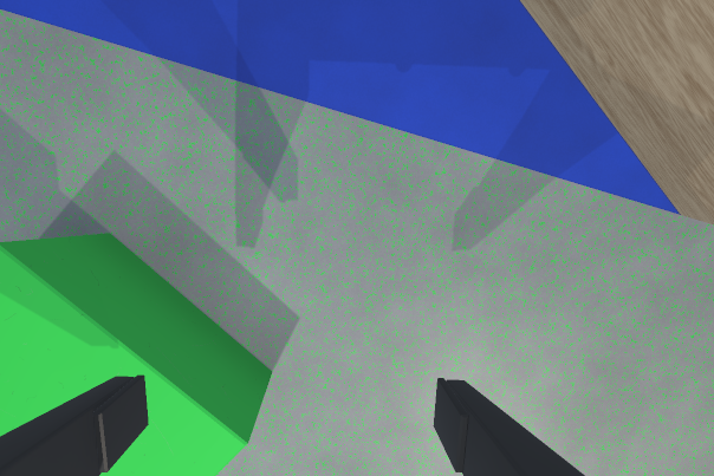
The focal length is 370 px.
Input: Is the robot's tool lined up with the box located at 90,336, allowing 41 millimeters of error? Answer yes or no.
Output: no
Input: Is the robot's tool lined up with pixel 494,180, allowing 50 millimeters of error? Answer yes or no.
Output: no
Input: Is the robot's tool lined up with pixel 424,287, allowing 33 millimeters of error? Answer yes or no.
Output: no
Input: How deep is the box relative to the fingertips, in the gripper's pointing direction?
Output: ~19 millimeters
